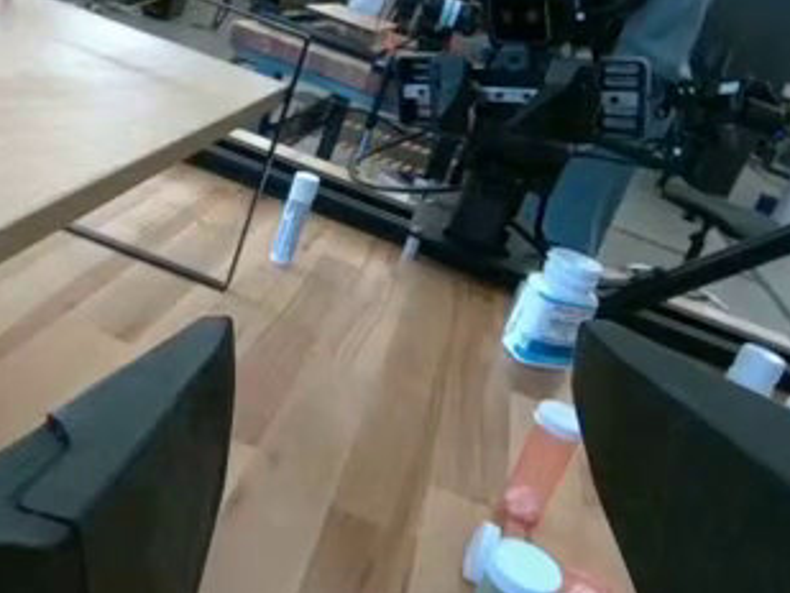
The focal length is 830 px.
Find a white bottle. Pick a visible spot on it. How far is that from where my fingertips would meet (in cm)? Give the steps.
Where the fingertips would meet: at (423, 362), depth: about 11.0 cm
White bottle: at (558, 300), depth: about 59.0 cm
Forward = object depth - fingertip depth = 59.0 - 11.0 = 48.0 cm
Right of the fingertips: about 14.1 cm
Down from the fingertips: about 4.0 cm
Straight-line distance = sqrt(forward^2 + right^2 + down^2) = sqrt(48.0^2 + 14.1^2 + 4.0^2) = 50.2 cm
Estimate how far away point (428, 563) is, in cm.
37.1
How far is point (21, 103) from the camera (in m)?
0.308
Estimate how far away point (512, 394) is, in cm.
55.4
